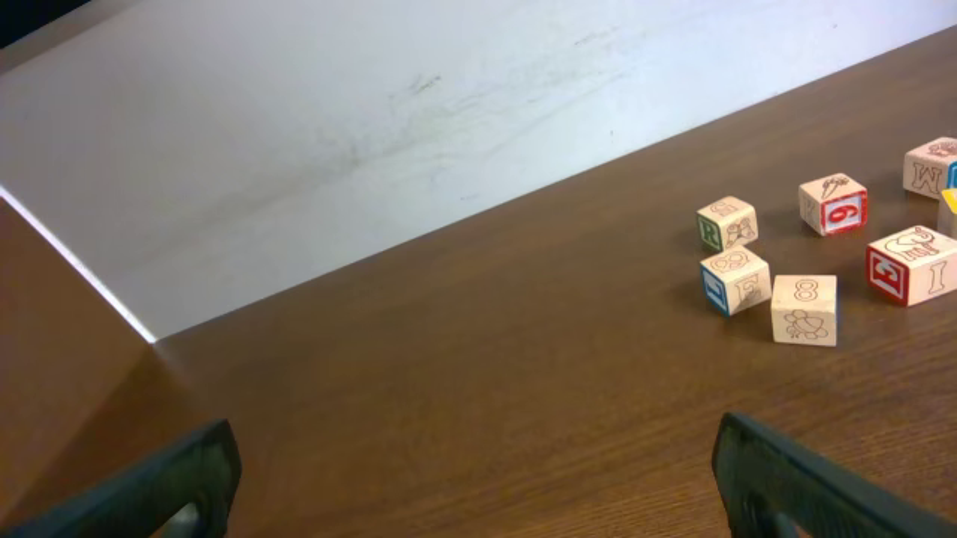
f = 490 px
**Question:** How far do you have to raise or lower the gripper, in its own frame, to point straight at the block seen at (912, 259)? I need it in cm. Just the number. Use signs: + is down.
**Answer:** 3.9

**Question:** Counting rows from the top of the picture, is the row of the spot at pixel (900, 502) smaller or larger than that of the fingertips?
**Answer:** larger

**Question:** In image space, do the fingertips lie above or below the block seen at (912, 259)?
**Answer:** below

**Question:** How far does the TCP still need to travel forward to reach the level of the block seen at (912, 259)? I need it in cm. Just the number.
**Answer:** 17.1

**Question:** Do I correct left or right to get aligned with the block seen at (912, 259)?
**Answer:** right

